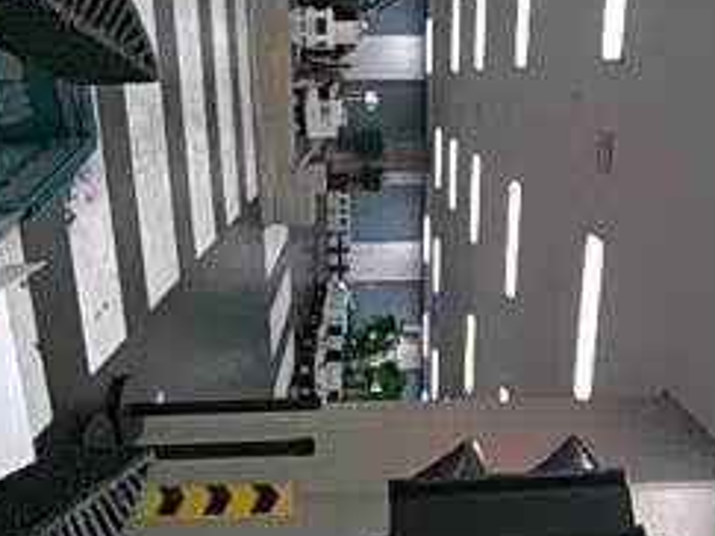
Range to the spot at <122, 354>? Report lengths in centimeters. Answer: 295.7 centimeters.
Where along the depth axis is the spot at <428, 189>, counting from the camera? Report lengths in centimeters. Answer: 1401.2 centimeters.
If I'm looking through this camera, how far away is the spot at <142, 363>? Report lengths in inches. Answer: 126.4 inches.
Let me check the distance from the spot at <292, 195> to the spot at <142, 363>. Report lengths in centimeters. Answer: 394.8 centimeters.
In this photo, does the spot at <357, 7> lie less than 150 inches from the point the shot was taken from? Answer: No.
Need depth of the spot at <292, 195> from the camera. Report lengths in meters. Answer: 6.938 meters.
